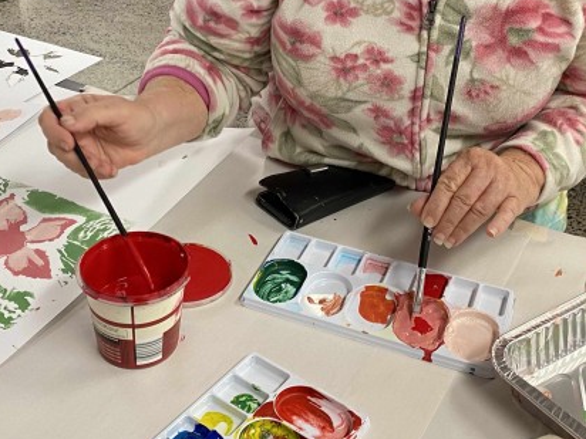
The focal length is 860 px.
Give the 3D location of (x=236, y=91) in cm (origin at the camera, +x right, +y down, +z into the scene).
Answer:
(-6, -15, 100)

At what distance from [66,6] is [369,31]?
6.70 ft

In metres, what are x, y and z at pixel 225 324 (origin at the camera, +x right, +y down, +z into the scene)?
(-0.06, 0.09, 0.78)

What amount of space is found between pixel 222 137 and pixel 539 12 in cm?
40

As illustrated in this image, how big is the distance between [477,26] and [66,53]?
60 cm

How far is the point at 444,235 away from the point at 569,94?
0.25 meters

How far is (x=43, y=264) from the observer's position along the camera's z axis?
85 cm

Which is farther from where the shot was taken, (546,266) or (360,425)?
(546,266)

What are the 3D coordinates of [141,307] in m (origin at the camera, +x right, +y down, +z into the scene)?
(-0.12, 0.07, 0.68)

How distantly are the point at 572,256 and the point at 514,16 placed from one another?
25cm

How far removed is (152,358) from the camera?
73 centimetres

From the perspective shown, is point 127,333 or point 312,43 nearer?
point 127,333

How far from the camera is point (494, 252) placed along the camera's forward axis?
34.6 inches

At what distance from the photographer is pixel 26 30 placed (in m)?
2.59

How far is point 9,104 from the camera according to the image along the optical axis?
3.63 ft

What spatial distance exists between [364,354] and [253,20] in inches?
15.5

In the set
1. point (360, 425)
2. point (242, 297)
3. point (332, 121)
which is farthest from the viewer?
point (332, 121)

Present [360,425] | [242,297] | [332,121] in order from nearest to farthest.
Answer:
[360,425]
[242,297]
[332,121]

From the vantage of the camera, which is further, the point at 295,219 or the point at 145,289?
the point at 295,219

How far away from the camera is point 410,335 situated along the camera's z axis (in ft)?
2.51

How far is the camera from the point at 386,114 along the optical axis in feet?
3.04

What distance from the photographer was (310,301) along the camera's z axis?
80 cm

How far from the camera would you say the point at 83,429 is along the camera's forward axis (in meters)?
0.68
